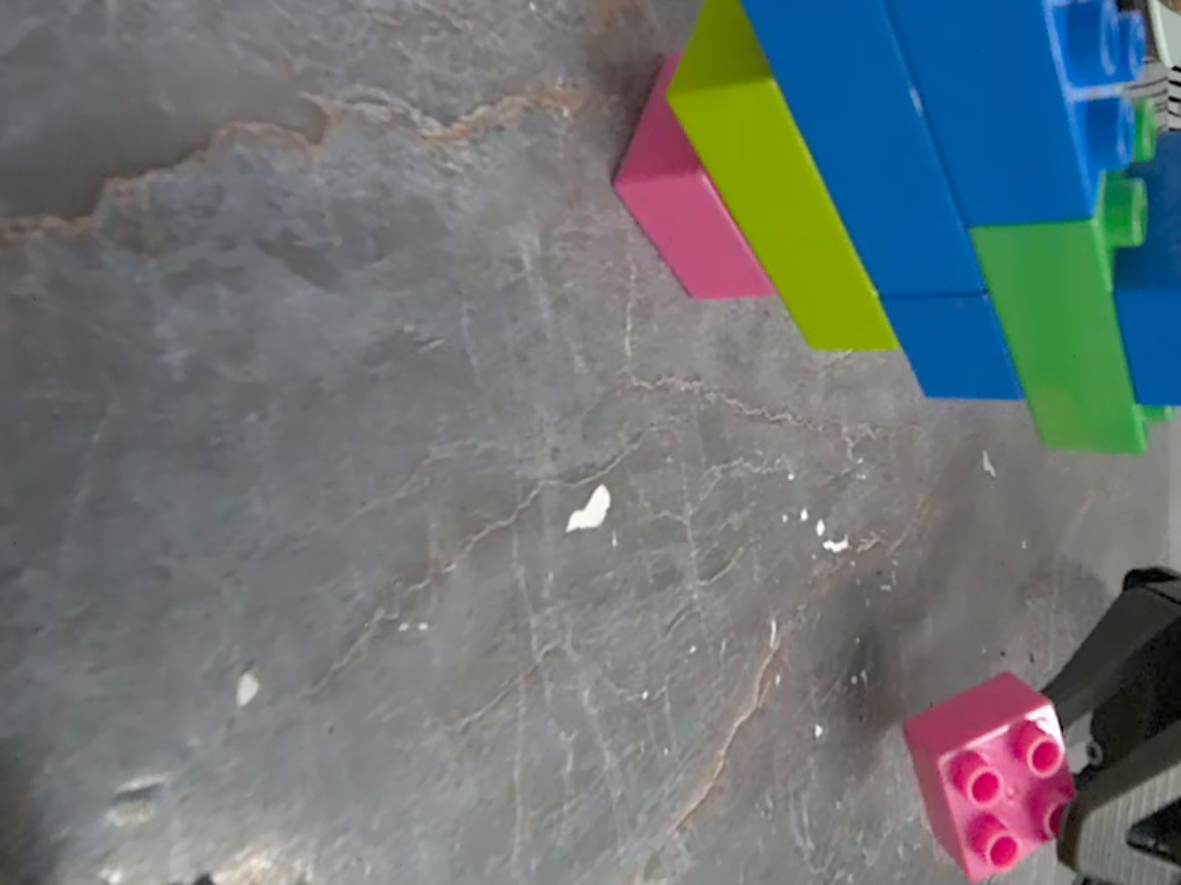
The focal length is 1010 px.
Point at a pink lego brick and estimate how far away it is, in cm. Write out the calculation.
Pixel: (994, 786)
Opposite edges: (926, 811), (1060, 744)
Size in the image = √((1060 − 926)² + (811 − 744)²) = 150 px
True size ≈ 3.6 cm
Depth = focal length × true size ÷ size in the image = 1010 × 3.6 ÷ 150 = 24.2 cm
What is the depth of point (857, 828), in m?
0.260
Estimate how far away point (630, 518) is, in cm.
17.9
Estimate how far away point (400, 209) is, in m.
0.137
